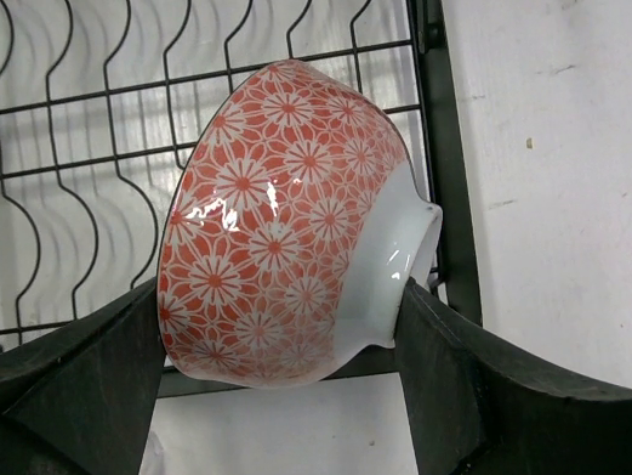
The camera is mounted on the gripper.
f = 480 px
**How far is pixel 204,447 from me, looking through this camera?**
Pixel 204,447 sits about 28.7 cm away.

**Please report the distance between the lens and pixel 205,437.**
Around 28.7 cm.

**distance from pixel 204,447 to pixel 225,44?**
Somewhere around 24.3 cm.

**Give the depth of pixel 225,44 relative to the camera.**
28.0 cm.

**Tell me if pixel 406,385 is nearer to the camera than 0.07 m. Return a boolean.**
False

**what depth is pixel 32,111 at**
Somewhere near 28.6 cm.

